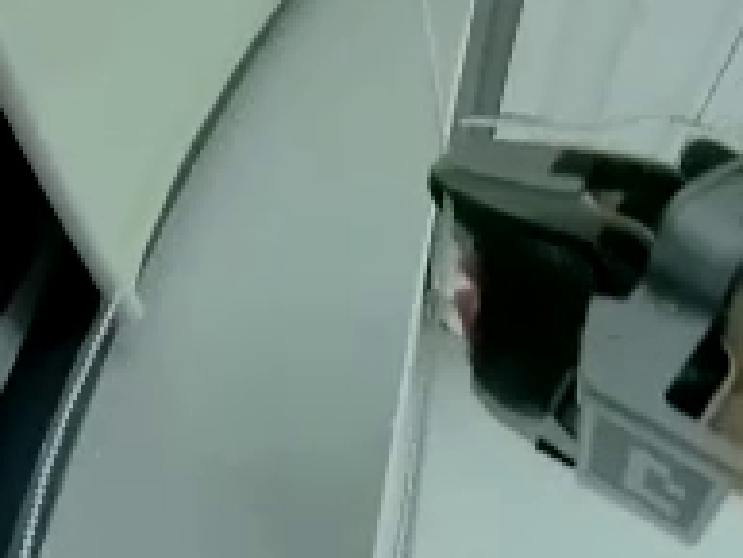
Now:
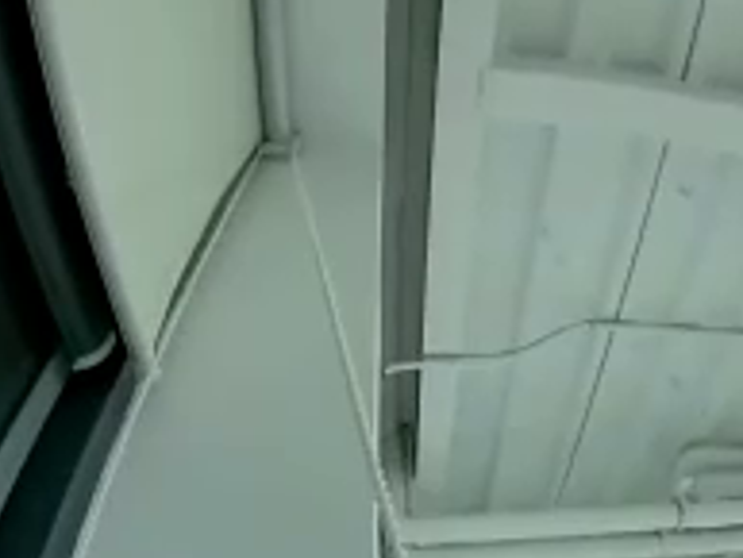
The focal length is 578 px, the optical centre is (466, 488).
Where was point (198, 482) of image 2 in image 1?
[303, 121]
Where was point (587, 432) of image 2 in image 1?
hidden
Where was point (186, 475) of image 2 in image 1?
[295, 115]
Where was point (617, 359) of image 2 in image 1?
hidden
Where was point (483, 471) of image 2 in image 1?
hidden
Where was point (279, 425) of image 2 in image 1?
[373, 92]
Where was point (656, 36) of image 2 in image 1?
out of view
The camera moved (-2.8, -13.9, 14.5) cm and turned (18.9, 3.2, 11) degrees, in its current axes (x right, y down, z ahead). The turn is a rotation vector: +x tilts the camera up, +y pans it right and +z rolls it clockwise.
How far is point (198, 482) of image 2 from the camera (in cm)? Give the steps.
In image 1: (303, 121)
Lens distortion: too large to triangulate
Depth ≈ 43.7 cm
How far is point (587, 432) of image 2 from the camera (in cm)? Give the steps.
In image 1: hidden, so can't triangulate
Depth ≈ 200.4 cm
